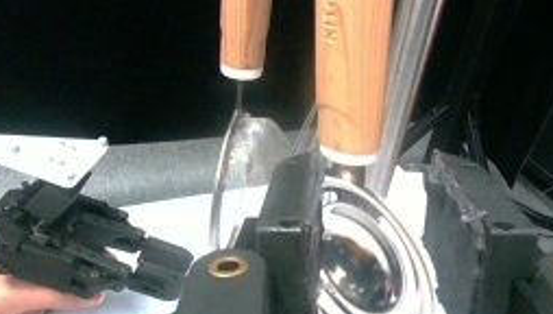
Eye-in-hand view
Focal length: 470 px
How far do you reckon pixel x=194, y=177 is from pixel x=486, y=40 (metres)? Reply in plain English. About 0.94 m apart.
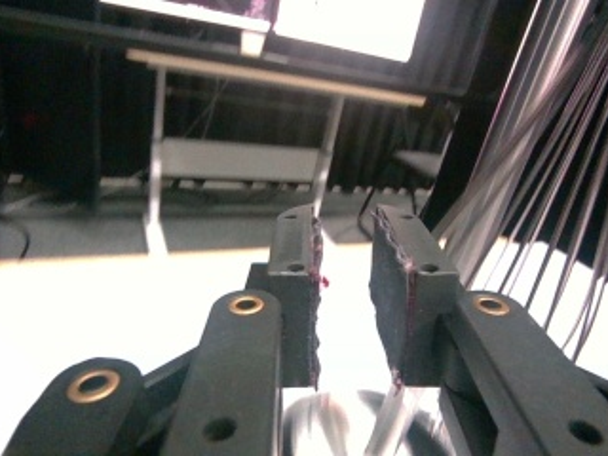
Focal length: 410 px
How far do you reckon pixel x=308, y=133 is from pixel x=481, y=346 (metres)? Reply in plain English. About 2.17 m apart.
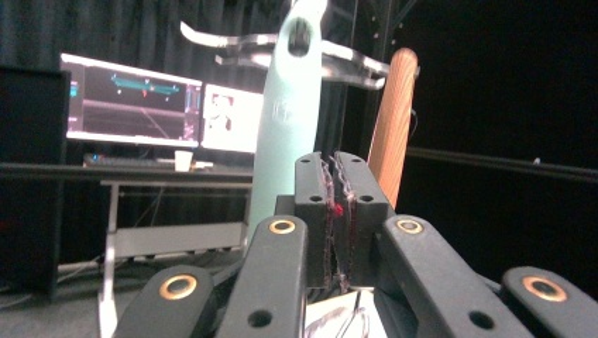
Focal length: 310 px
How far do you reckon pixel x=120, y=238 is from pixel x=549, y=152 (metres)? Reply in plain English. About 1.85 m apart.
